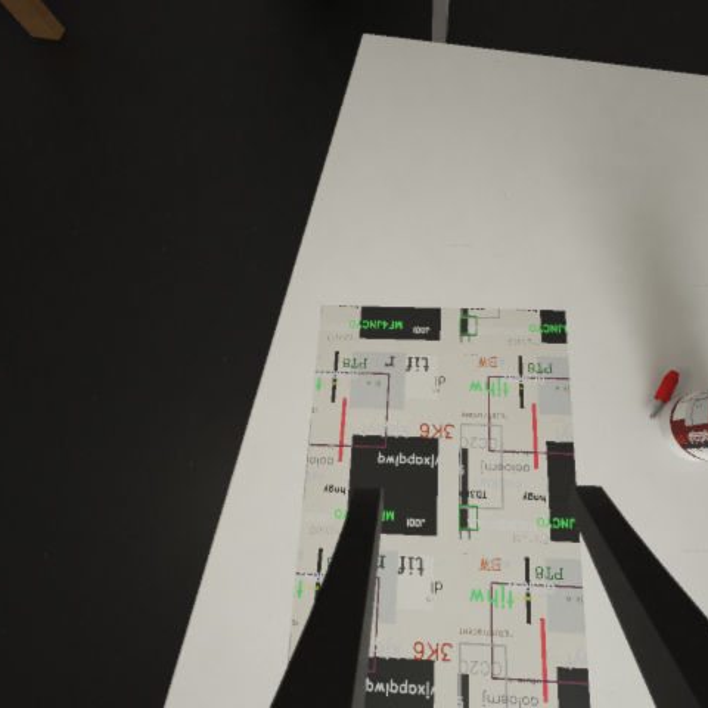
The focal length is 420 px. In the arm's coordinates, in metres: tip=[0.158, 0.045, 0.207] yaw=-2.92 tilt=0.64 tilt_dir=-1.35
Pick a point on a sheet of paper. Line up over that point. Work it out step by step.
Sheet of paper: at (452, 502)
Spot straight below the gripper: (437, 472)
Gap right in the image ~ 0.010 m
Gap up in the image ~ -0.022 m
Image right, in the arm's axes = (cos(yaw), sin(yaw)) = (cos(-2.92), sin(-2.92)) = (-0.976, -0.220)
Image up, in the arm's axes = (-sin(yaw), cos(yaw)) = (0.220, -0.976)
Move = gap right * image right + gap up * image up = 0.010 * (-0.976, -0.220) + (-0.022) * (0.220, -0.976) = (-0.015, 0.019) m
Target = tip + move = (0.158, 0.045) + (-0.015, 0.019) = (0.143, 0.064) m
Distance to move = sqrt((-0.015)**2 + 0.019**2) = 0.024 m
Lined up before moving (within 0.02 m)? 0.024 >= 0.02, so no
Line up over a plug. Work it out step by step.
Plug: at (664, 391)
Spot straight below the gripper: (437, 472)
Gap right in the image ~ 0.178 m
Gap up in the image ~ 0.059 m
Image right, in the arm's axes = (cos(yaw), sin(yaw)) = (cos(-2.92), sin(-2.92)) = (-0.976, -0.220)
Image up, in the arm's axes = (-sin(yaw), cos(yaw)) = (0.220, -0.976)
Move = gap right * image right + gap up * image up = 0.178 * (-0.976, -0.220) + 0.059 * (0.220, -0.976) = (-0.161, -0.097) m
Target = tip + move = (0.158, 0.045) + (-0.161, -0.097) = (-0.003, -0.052) m
Distance to move = sqrt((-0.161)**2 + (-0.097)**2) = 0.188 m
Lined up before moving (within 0.02 m)? 0.188 >= 0.02, so no
